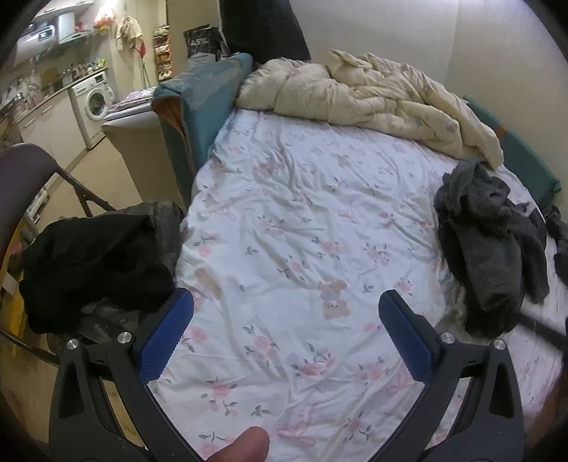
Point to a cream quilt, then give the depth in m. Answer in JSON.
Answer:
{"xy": [373, 92], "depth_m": 0.672}

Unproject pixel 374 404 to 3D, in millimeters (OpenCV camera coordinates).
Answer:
(117, 230, 201)

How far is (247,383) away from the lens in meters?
0.218

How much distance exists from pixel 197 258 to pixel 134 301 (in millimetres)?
116

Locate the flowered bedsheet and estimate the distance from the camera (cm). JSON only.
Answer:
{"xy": [302, 220], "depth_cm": 40.0}

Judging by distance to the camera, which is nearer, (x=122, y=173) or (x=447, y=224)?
(x=447, y=224)

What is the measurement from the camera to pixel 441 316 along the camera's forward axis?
0.924 ft

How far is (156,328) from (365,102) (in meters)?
0.825

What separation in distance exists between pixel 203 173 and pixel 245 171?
0.091 metres

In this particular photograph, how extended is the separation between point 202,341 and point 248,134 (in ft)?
1.695

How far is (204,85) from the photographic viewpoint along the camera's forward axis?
377mm

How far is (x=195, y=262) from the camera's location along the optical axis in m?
0.301

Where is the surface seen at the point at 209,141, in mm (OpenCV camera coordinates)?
(-182, -209, 477)

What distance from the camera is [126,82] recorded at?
1.647 m

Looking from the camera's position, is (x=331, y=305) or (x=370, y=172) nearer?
(x=331, y=305)

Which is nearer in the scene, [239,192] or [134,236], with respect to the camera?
[134,236]

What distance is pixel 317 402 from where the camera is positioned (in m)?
0.207

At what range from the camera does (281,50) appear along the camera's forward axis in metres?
0.852

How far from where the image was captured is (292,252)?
13.93 inches

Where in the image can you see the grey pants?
[489, 245]
